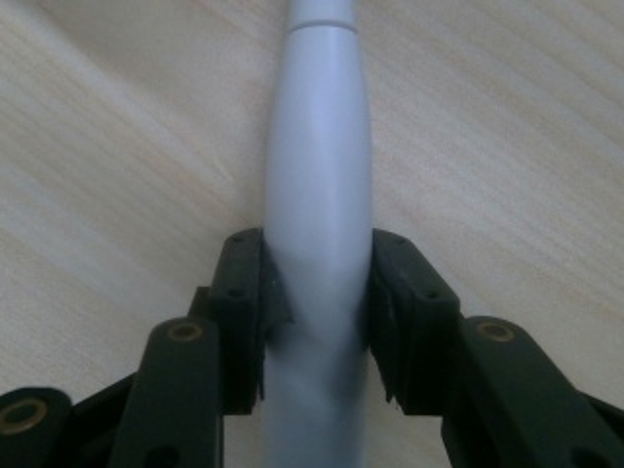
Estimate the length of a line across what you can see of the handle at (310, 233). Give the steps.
True span ≈ 2.2 cm
Edges: (264, 233), (371, 233)
Span in pixels = 371 - 264 = 107 px
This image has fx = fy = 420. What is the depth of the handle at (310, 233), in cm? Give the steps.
Distance from the camera = focal length * true span / span in pixels = 420 * 2.2 / 107 = 8.6 cm
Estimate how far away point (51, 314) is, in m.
0.114
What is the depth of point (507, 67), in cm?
11.0
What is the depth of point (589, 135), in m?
0.112
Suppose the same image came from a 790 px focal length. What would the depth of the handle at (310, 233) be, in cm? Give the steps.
Distance from the camera = focal length * true span / span in pixels = 790 * 2.2 / 107 = 16.2 cm
